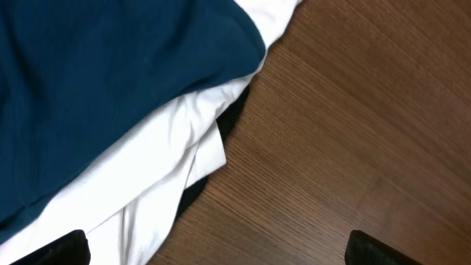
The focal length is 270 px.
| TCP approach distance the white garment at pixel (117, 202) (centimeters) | 6.6 |
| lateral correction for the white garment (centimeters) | left: 6.4 |
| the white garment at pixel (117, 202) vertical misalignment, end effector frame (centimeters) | down: 3.2 |
